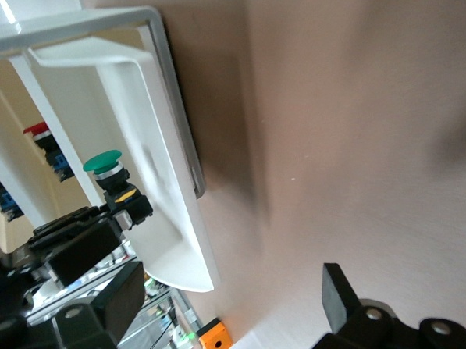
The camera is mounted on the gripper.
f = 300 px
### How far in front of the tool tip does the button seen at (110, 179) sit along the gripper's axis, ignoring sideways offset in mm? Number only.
182

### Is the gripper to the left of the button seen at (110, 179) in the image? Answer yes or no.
No.

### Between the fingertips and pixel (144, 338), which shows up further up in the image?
The fingertips.

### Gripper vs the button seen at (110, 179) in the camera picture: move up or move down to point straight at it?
up

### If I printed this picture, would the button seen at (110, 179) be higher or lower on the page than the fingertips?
Higher.

